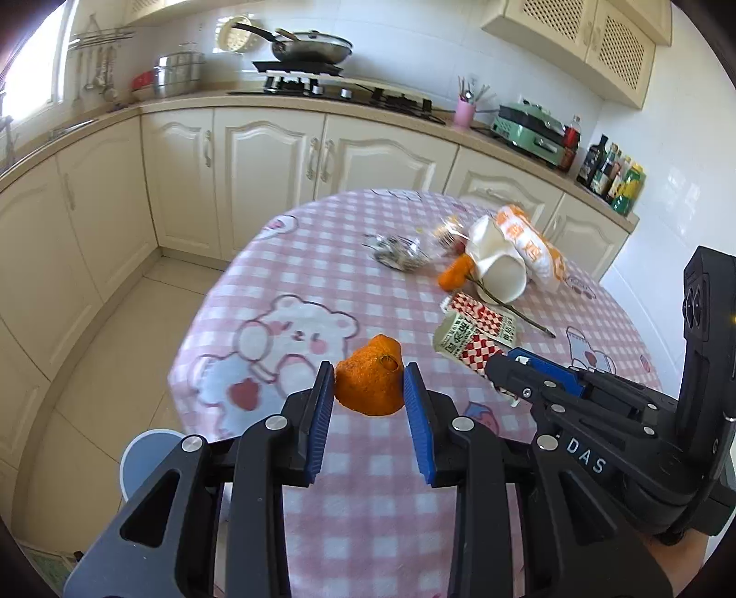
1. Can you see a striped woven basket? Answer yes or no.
no
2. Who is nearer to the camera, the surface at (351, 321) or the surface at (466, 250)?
Comparing the surface at (351, 321) with the surface at (466, 250), the nearer to the camera is the surface at (351, 321).
